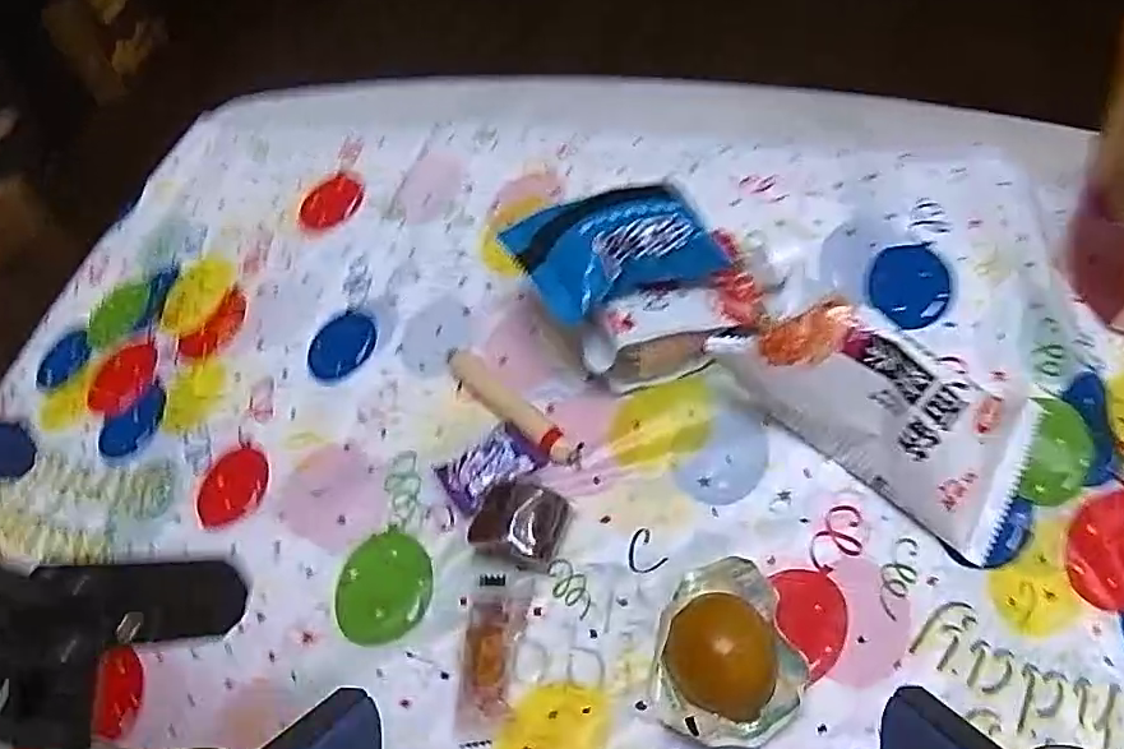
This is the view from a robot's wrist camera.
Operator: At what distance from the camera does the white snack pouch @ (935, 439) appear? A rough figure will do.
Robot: approx. 35 centimetres
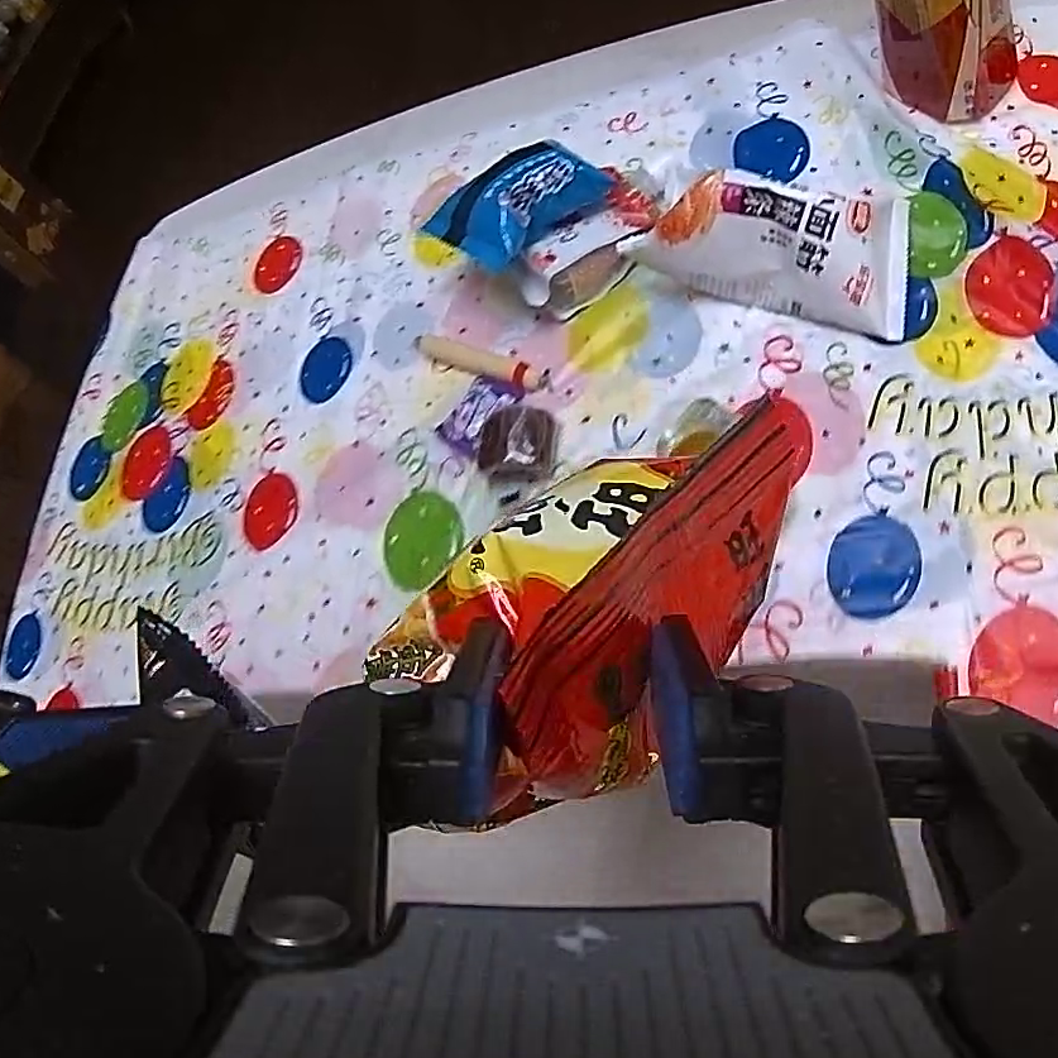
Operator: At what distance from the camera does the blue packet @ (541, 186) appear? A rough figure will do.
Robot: approx. 45 centimetres
